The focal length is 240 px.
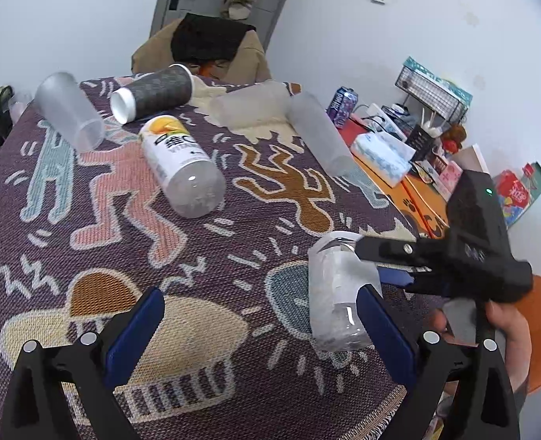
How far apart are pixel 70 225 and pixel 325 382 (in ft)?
0.987

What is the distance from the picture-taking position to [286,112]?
47.8 centimetres

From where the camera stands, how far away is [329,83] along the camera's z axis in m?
1.198

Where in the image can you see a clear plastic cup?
(340, 295)

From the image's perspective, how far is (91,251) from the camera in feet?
0.606

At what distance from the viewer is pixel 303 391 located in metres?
0.175

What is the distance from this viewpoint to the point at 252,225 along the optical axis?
11.05 inches

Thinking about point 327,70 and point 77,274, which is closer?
point 77,274

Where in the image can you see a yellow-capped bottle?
(181, 169)

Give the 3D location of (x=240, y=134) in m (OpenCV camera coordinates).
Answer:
(-0.053, -0.152, 0.411)

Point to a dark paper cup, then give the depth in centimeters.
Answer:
(153, 92), 32.0 centimeters

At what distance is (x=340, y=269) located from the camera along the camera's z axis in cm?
20.2

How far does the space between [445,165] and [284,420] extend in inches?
33.11

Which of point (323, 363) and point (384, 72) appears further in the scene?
point (384, 72)

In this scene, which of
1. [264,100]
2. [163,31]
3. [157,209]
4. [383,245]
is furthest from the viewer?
[163,31]

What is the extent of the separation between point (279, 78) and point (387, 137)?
4.454ft

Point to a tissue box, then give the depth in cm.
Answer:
[383,157], 49.0 cm

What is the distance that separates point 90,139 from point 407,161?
609mm

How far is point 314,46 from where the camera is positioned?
1203 mm

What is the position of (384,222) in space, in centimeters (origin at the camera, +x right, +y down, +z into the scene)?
(19.7, 0.4, 38.6)

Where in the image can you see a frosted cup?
[69,112]

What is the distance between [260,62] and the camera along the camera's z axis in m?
0.790
